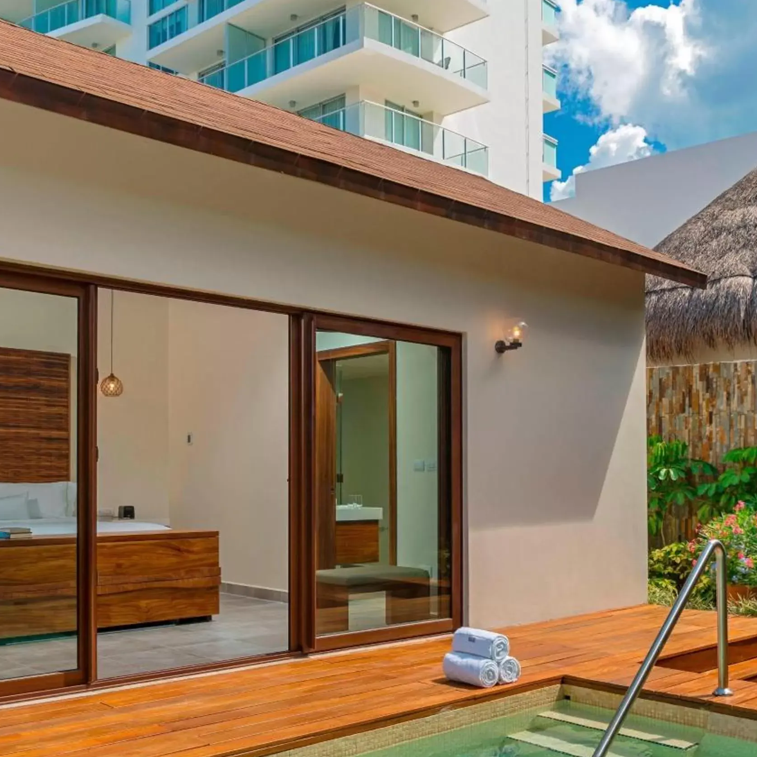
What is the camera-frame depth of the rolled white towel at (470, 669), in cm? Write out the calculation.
Edge pixels: (442, 664), (499, 676)
Real size across the line of sight ≈ 31.6 cm
Size in pixels = sqrt((499 - 442)^2 + (676 - 664)^2) = 58 px
Focal length ≈ 970 px
Distance from the camera = focal length * real size / size in pixels = 970 * 31.6 / 58 = 528.5 cm
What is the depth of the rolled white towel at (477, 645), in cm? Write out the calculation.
Edge pixels: (452, 638), (509, 649)
Real size across the line of sight ≈ 32.0 cm
Size in pixels = sqrt((509 - 452)^2 + (649 - 638)^2) = 58 px
Distance from the camera = focal length * real size / size in pixels = 970 * 32.0 / 58 = 535.2 cm
